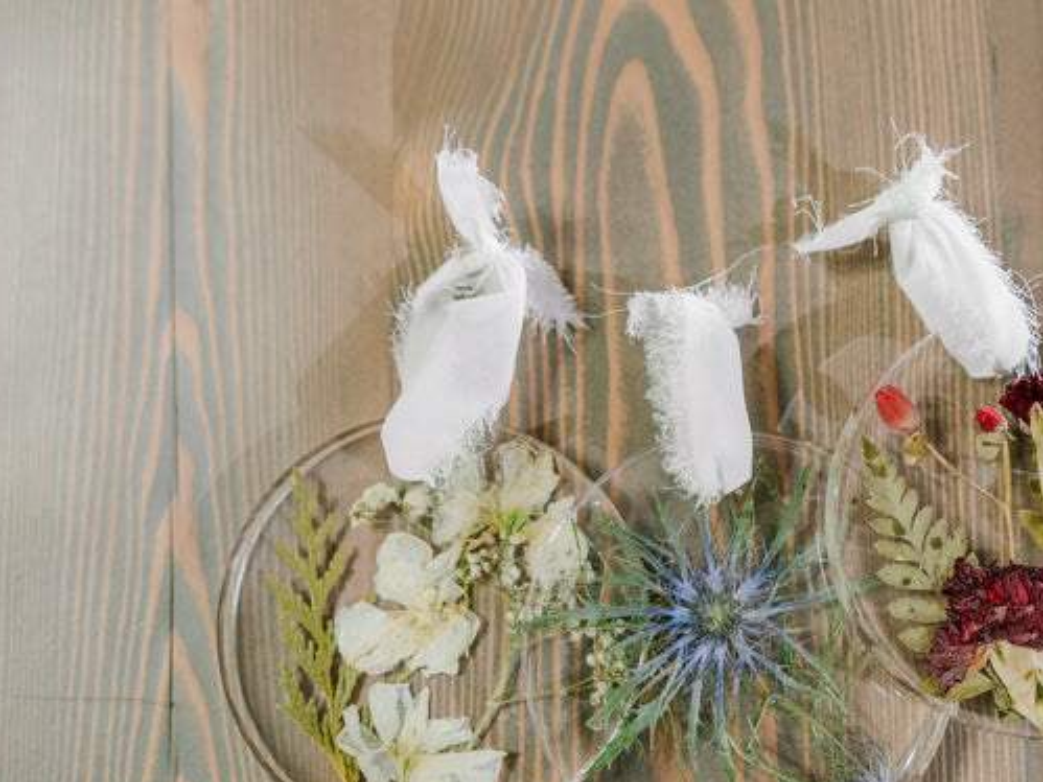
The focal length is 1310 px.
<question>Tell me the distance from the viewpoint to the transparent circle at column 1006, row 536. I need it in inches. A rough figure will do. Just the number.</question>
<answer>12</answer>
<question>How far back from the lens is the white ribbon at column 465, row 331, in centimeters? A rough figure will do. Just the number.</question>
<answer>30</answer>
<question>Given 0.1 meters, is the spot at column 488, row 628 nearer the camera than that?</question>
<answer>No.</answer>
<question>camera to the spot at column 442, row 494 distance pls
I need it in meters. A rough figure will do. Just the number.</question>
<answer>0.31</answer>
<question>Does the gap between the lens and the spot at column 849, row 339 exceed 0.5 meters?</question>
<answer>No.</answer>
